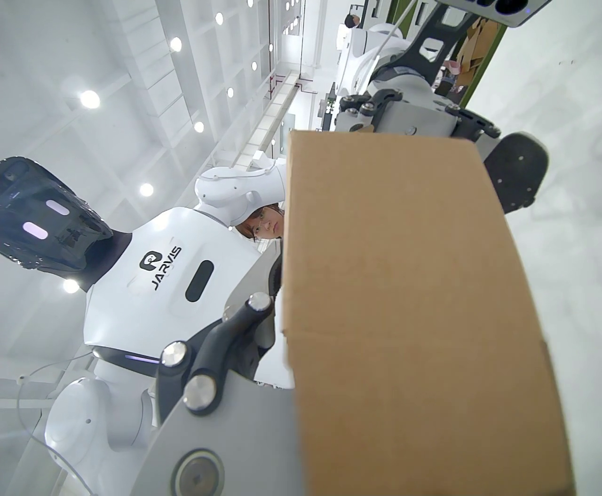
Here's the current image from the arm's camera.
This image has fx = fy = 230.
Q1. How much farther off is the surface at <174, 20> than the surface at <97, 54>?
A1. Roughly 23.2 in

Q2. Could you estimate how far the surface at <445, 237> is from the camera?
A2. Roughly 2.9 in

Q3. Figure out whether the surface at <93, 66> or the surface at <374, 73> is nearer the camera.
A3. The surface at <374, 73>

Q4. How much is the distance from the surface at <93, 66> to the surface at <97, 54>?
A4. Roughly 8.0 in

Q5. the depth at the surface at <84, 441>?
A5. Roughly 9.9 in

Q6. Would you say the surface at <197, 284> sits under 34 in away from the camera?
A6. Yes

